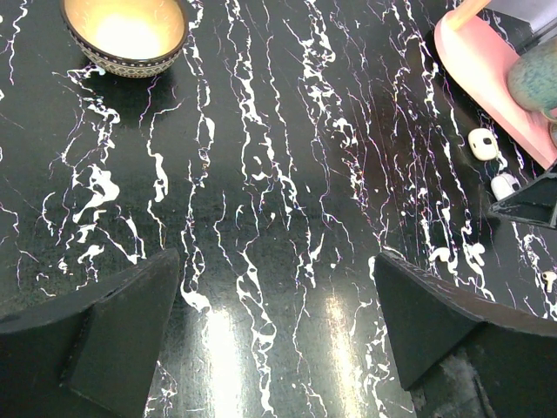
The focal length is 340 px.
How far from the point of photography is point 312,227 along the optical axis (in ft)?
1.29

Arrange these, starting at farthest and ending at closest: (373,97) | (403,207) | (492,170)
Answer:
(492,170) → (373,97) → (403,207)

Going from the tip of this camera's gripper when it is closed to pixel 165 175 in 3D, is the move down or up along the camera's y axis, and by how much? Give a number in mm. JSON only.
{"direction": "up", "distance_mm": 57}

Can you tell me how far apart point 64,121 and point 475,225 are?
54.1cm

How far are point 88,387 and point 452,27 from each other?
0.70 metres

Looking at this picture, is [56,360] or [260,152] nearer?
[56,360]

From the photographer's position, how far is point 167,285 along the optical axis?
0.13 metres

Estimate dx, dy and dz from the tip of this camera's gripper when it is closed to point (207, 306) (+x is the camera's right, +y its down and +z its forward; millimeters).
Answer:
(-67, 72, 177)

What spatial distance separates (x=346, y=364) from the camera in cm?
36.3

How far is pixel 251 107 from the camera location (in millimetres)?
411

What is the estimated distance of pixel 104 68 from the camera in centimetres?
32.2

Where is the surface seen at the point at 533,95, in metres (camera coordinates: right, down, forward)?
(0.422, -0.194, 0.557)

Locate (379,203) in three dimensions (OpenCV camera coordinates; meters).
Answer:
(0.130, -0.012, 0.443)

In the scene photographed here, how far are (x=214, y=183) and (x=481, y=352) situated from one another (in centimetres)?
32.0

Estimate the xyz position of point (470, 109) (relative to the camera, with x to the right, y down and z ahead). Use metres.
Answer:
(0.330, -0.178, 0.581)

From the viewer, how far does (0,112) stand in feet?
1.00

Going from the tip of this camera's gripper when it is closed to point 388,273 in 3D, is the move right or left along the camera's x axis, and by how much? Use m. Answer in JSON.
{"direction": "right", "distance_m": 0.044}

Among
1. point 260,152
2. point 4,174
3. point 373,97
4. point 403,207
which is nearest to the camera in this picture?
point 4,174

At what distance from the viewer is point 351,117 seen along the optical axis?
0.47 metres

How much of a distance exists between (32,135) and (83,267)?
133 millimetres

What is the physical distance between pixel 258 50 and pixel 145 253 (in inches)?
11.65

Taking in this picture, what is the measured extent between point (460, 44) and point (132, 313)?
2.196ft

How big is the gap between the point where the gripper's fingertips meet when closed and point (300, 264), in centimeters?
23.1

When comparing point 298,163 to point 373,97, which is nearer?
point 298,163

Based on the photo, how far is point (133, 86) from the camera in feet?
1.19

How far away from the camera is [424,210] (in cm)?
47.1

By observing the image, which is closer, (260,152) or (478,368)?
(478,368)
